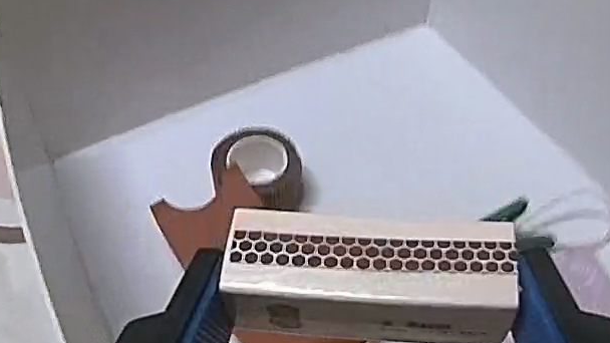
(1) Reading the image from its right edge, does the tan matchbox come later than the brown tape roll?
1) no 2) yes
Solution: 1
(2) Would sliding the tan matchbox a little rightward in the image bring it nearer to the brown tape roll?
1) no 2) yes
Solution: 1
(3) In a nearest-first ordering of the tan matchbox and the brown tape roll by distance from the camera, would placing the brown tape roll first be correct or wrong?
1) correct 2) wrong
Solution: 2
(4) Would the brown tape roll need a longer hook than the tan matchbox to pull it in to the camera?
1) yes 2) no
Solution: 1
